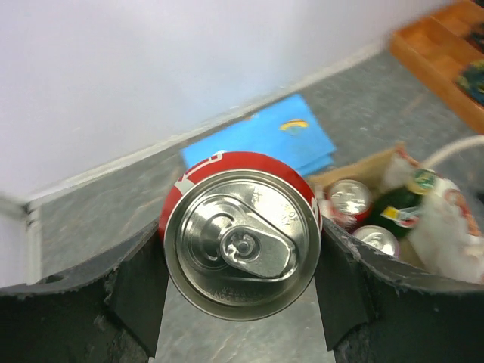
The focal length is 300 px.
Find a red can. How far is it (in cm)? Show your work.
Pixel: (349, 196)
Edge pixels: (345, 179), (357, 227)
Size in pixels = √((357 − 345)² + (227 − 179)²) = 49 px
Real size ≈ 7.0 cm
Distance = focal length × real size / size in pixels = 300 × 7.0 / 49 = 42.9 cm
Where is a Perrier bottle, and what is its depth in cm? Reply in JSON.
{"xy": [395, 212], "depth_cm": 39.1}
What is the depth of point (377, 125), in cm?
58.8
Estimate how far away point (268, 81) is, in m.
0.629
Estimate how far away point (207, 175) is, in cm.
10.4
